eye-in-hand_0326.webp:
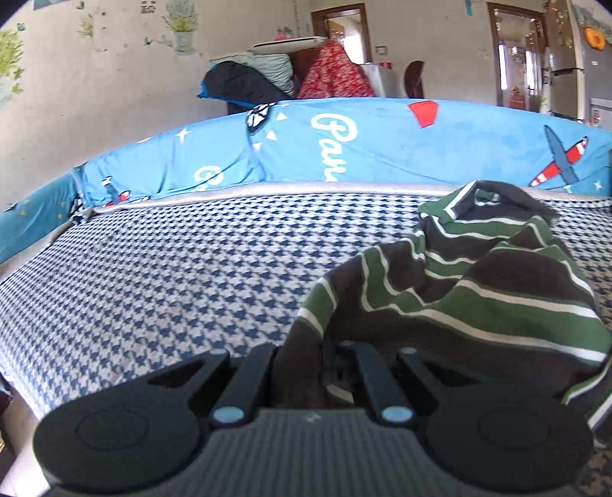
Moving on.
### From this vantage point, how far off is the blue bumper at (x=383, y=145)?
0.479 metres.

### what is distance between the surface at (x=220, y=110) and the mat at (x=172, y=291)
1.747 metres.

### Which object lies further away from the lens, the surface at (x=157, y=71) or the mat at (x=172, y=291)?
The surface at (x=157, y=71).

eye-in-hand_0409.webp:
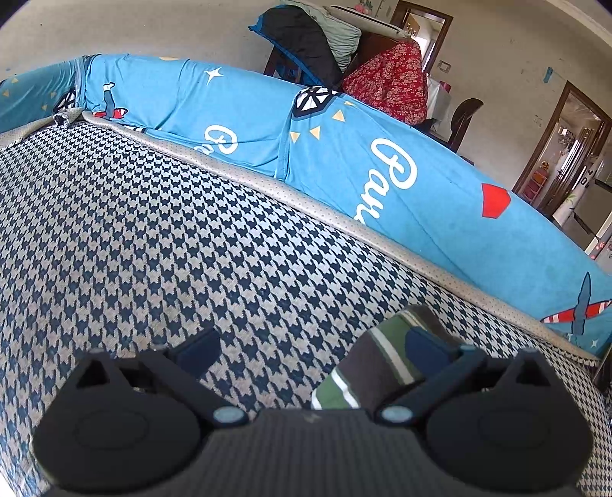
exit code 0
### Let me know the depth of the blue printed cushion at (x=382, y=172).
0.403 metres.

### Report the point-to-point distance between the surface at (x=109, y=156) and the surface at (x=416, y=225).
0.539 metres.

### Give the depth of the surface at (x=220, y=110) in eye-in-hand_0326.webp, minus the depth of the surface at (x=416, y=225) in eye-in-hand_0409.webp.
1.226 metres.

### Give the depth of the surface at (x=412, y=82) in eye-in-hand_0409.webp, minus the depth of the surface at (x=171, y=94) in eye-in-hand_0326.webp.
-0.284 metres.

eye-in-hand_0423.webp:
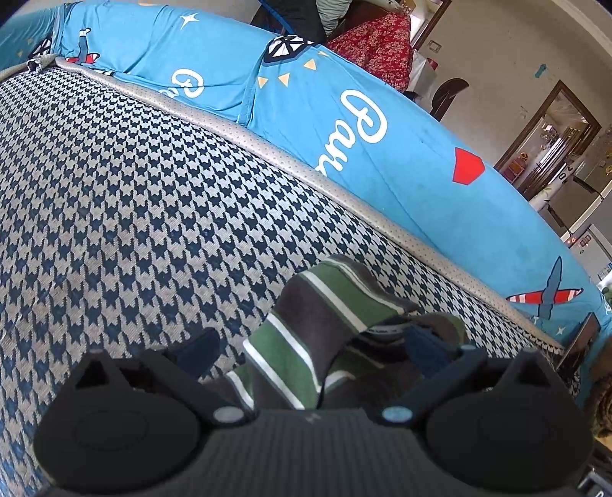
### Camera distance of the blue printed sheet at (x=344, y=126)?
0.372 metres.

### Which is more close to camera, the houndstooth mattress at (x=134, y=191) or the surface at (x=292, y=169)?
The houndstooth mattress at (x=134, y=191).

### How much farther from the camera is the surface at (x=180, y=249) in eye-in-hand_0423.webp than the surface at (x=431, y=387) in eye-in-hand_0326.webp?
0.178 metres.

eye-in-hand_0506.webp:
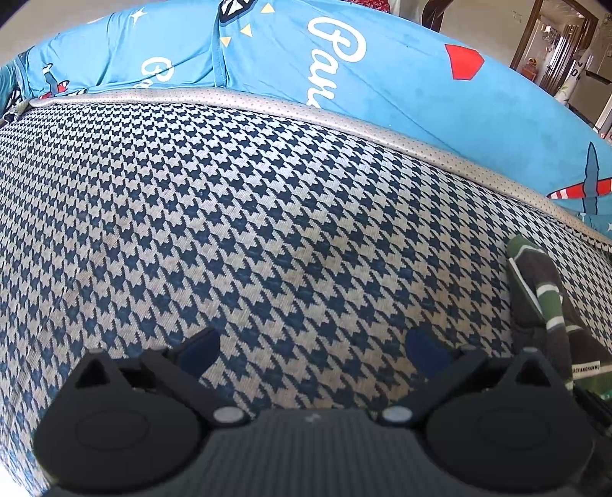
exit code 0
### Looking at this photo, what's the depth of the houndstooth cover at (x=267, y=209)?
0.248 metres.

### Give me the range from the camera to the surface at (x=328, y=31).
0.281 metres.

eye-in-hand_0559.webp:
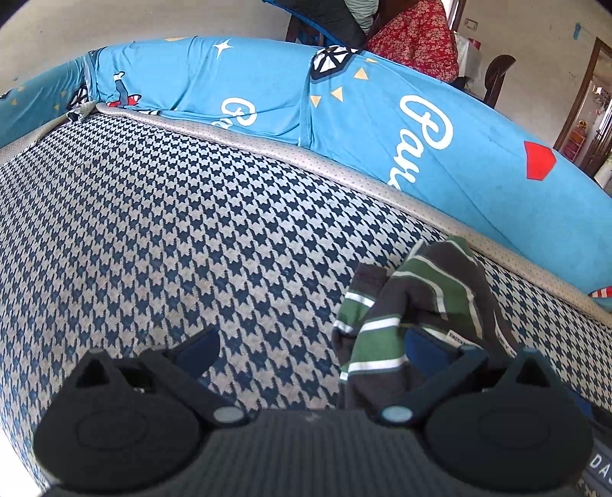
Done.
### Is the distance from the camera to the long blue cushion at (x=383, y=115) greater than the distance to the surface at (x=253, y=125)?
No.

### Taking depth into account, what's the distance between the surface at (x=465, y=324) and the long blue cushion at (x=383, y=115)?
0.283 metres.

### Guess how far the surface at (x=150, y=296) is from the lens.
0.241 metres.

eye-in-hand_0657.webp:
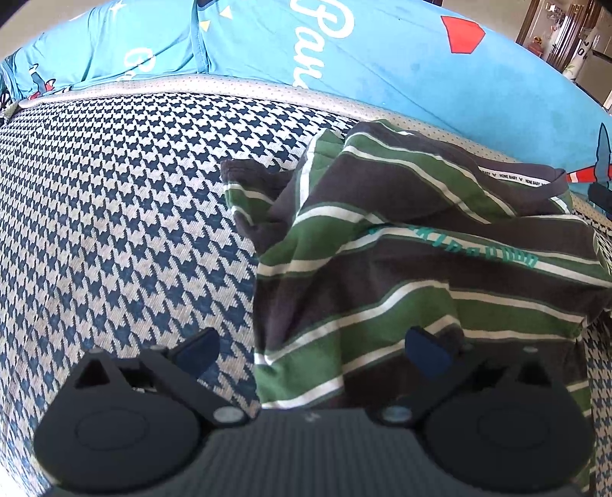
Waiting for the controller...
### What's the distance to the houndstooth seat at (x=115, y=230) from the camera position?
0.206 metres.

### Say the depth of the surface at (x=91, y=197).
0.219 metres.

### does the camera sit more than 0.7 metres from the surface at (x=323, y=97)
No.

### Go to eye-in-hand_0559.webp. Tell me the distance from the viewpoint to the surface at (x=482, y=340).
0.238 metres.

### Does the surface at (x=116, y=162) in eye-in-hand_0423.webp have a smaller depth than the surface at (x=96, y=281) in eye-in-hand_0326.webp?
Yes.

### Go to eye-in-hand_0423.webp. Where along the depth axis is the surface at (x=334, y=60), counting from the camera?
0.345 metres.

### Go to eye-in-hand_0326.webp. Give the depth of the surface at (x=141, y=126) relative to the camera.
1.201 metres.

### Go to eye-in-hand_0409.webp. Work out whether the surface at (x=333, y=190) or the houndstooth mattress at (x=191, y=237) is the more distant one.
The surface at (x=333, y=190).

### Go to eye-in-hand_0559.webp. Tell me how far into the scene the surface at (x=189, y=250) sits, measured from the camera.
0.280 metres.

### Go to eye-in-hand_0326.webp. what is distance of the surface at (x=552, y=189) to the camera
0.400 metres.

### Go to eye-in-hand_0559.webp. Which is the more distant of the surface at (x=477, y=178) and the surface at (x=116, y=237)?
The surface at (x=477, y=178).

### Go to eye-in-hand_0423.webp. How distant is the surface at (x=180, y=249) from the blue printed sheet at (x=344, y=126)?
0.279 metres.

